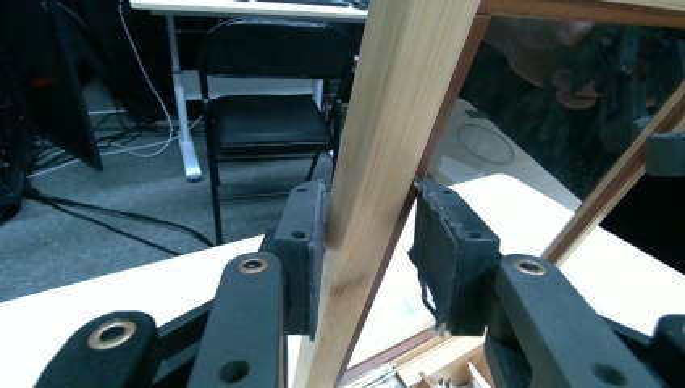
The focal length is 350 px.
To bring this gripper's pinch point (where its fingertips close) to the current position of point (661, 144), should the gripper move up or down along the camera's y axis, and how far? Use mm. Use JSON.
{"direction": "up", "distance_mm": 34}

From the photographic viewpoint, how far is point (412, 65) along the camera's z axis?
0.236ft

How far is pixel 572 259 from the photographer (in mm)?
449

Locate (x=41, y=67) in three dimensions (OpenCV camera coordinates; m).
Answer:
(-1.074, -0.453, 1.241)

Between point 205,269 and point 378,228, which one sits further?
point 205,269

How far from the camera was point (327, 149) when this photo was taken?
3.918ft

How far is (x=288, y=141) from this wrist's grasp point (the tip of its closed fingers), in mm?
1052

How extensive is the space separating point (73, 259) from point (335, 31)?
3.608 ft

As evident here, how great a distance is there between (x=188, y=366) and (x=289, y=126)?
3.822ft

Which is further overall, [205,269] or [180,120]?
[180,120]

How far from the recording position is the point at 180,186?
154.0cm

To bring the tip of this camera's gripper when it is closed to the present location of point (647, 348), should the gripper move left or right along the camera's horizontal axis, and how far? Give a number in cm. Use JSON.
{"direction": "right", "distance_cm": 4.1}

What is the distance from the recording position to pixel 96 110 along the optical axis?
1849 mm

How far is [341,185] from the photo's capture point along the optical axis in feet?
0.306

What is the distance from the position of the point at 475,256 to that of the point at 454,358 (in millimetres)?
191

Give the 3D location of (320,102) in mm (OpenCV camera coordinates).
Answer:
(-122, -516, 1979)

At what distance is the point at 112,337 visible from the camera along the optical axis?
2.20 inches

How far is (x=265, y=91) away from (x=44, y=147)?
110.0cm

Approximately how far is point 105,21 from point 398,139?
1987 millimetres

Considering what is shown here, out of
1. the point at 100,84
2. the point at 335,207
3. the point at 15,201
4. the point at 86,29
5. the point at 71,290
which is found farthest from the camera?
the point at 100,84

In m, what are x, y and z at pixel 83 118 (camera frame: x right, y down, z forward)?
(-0.921, -0.268, 1.236)

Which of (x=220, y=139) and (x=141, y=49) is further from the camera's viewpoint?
(x=141, y=49)

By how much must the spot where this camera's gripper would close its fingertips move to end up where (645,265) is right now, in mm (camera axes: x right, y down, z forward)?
(386, 86, 341)

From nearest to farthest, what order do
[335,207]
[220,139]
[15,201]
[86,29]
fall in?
[335,207], [220,139], [15,201], [86,29]

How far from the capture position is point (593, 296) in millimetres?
396

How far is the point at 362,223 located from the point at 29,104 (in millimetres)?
1965

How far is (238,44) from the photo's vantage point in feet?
3.048
